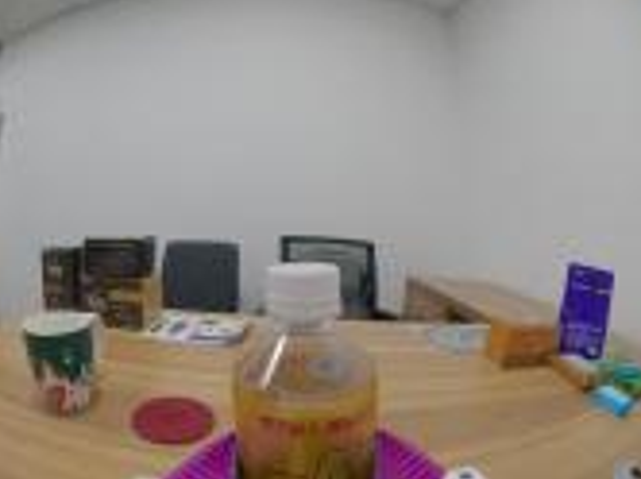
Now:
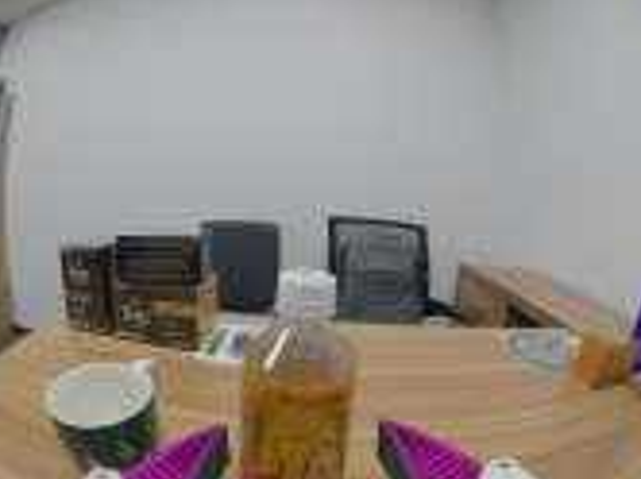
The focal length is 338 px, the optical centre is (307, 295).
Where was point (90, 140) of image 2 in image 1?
[70, 163]
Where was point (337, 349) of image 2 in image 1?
moved
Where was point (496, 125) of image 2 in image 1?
[448, 145]
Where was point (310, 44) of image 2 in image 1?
[271, 74]
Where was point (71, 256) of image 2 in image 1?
[49, 256]
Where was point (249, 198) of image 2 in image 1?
[211, 220]
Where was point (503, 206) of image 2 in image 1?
[456, 222]
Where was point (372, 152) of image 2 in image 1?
[326, 175]
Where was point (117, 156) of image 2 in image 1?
[94, 178]
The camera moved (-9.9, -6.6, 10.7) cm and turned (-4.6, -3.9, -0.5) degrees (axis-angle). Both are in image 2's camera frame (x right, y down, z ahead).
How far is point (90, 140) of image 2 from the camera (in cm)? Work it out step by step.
Same point in image 1: (70, 163)
Lens distortion: too large to triangulate
Depth: about 140.3 cm
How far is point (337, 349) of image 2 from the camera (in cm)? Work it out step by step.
Same point in image 1: it moved, so can't triangulate
Depth: about 16.1 cm
